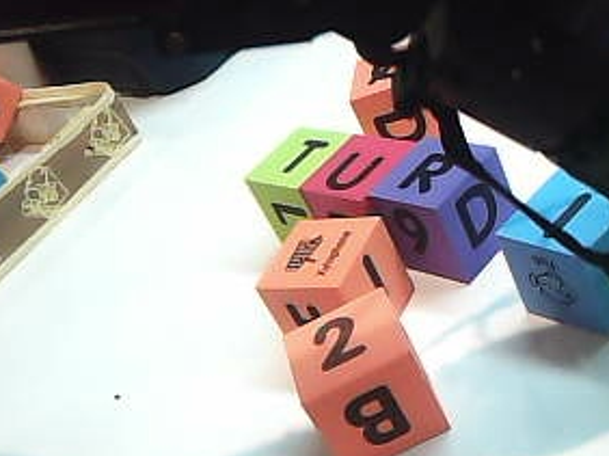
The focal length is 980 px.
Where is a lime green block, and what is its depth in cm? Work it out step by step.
Position in the image: (277, 178)
Edges: (262, 210), (345, 134)
Apparent size = sqrt((345 - 262)**2 + (210 - 134)**2) = 113 px
Real size ~ 6.6 cm
Distance = focal length * real size / apparent size = 980 * 6.6 / 113 = 57.2 cm
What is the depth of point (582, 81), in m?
0.267
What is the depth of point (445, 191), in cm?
47.7
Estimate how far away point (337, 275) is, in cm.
46.0
